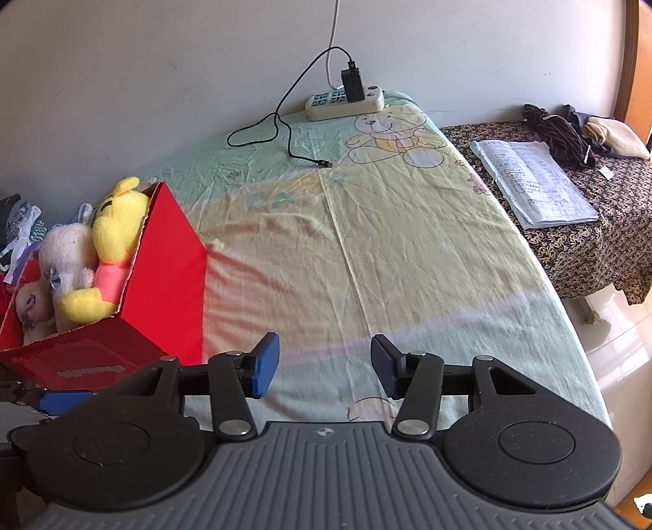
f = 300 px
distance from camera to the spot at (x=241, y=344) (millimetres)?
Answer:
roughly 304 millimetres
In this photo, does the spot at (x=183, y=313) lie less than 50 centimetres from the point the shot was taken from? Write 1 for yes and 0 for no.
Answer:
1
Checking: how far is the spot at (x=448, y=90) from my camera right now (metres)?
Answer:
roughly 0.652 metres
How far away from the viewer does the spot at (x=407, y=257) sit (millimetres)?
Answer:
roughly 334 millimetres
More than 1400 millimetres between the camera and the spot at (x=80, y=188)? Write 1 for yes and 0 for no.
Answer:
0
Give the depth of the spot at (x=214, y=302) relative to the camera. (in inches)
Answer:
roughly 13.7 inches
